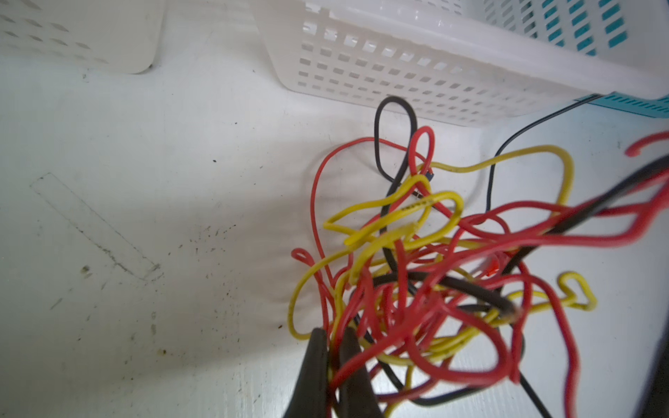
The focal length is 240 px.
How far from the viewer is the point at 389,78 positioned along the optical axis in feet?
0.50

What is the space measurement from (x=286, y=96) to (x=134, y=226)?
5.30 inches

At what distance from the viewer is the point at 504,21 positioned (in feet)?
0.72

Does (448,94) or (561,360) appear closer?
(448,94)

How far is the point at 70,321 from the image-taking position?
0.426 ft

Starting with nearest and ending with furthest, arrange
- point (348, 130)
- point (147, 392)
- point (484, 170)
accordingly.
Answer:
point (147, 392), point (348, 130), point (484, 170)

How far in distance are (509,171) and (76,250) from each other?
335mm

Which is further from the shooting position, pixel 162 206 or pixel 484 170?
pixel 484 170

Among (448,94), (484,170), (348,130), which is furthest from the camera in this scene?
(484,170)

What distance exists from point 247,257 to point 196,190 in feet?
0.18

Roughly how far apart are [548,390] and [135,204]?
0.33m

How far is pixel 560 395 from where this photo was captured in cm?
18.7

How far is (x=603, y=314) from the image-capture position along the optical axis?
0.701ft

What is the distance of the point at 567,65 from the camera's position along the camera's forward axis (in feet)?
0.36

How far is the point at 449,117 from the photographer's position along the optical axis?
0.20 metres

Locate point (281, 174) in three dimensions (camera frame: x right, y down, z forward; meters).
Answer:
(-0.039, -0.024, 0.173)

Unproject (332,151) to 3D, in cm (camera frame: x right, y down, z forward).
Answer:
(-0.1, -4.2, 18.6)

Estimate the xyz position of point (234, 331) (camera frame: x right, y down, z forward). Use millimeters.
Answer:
(-62, 72, 146)

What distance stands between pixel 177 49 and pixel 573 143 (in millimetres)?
387

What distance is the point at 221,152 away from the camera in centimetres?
16.7

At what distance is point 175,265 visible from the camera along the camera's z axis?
14.7cm

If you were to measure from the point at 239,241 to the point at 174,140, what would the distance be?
8.0cm

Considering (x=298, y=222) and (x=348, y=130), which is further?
(x=348, y=130)
